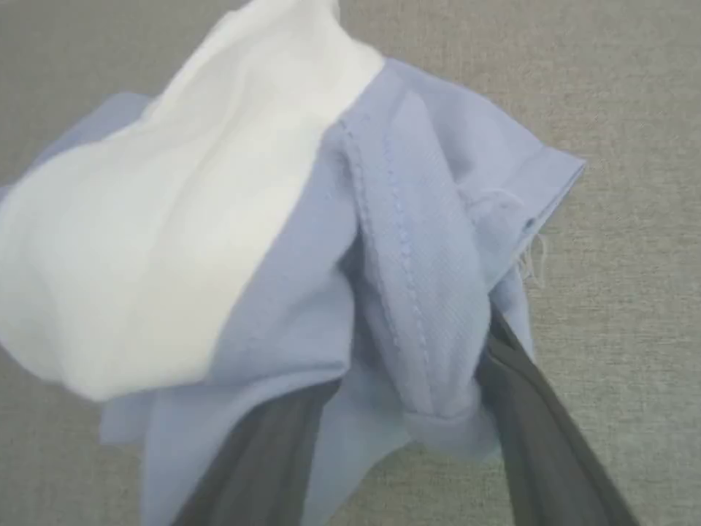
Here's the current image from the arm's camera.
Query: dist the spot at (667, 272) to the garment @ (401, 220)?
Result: 5.3 in
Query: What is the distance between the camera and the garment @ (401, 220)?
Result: 2.9 in
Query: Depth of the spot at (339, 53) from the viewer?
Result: 3.7 in
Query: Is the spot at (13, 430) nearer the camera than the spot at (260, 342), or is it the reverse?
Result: the spot at (260, 342)
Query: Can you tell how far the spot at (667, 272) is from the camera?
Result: 5.2 in
